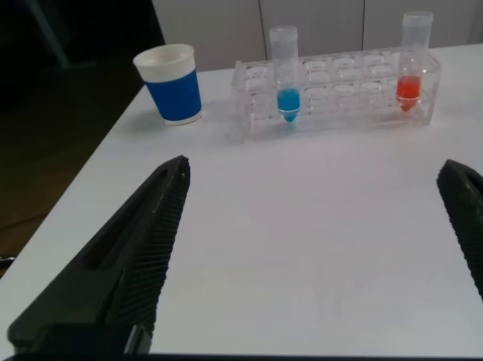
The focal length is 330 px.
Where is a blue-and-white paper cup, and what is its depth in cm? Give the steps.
Location: (178, 106)
Endpoints: (162, 46), (173, 123)
Apparent span = √((173 − 162)² + (123 − 46)²) = 78 px
True span ≈ 10.6 cm
Depth = focal length × true span / apparent span = 330 × 10.6 / 78 = 44.8 cm
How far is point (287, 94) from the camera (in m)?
0.388
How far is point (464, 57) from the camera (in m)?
0.539
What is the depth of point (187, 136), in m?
0.438
